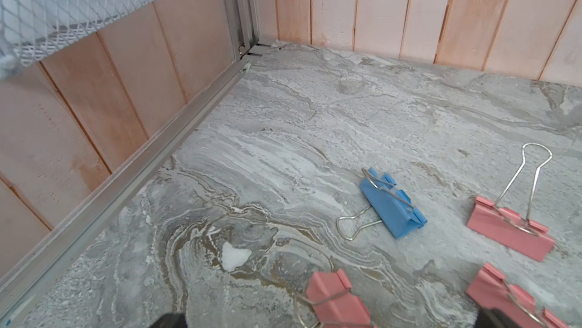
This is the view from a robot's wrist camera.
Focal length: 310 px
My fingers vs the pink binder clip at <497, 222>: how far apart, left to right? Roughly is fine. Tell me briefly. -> Close to 117 mm to the right.
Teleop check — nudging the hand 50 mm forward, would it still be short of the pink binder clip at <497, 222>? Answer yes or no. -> Yes
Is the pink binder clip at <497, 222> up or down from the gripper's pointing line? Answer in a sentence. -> It's down in the gripper's frame.
